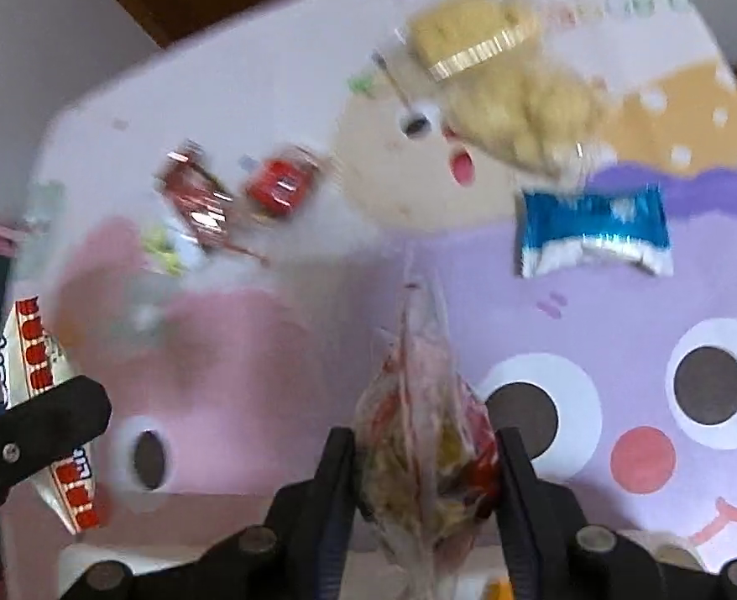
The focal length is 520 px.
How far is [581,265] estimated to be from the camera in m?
0.251

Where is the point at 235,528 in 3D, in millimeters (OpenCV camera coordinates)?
(-83, 136, 280)

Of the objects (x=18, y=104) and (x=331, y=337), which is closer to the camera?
(x=331, y=337)

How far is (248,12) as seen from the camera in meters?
1.440

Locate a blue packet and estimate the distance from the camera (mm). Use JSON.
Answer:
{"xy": [594, 230], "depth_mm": 231}

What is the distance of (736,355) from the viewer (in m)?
0.207

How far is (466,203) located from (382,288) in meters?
0.068

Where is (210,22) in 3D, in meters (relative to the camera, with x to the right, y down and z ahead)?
(-0.542, -0.908, 1.464)

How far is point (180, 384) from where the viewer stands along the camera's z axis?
1.064 feet

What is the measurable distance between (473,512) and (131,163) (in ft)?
1.418

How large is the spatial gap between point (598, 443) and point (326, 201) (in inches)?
8.41

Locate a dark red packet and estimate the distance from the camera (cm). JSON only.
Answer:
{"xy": [196, 201], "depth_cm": 32.7}

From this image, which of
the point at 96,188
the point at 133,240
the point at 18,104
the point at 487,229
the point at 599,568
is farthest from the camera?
the point at 18,104

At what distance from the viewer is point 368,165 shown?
0.318 m

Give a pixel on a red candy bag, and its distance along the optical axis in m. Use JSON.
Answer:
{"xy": [279, 188], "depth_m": 0.299}

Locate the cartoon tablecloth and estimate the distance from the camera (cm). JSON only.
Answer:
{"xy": [716, 268], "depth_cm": 22.2}

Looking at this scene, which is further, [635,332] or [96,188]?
[96,188]

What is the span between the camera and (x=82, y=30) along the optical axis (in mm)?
1146

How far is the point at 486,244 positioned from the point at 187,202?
197 millimetres

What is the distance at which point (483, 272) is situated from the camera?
0.270 m

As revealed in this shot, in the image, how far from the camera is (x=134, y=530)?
0.308 meters
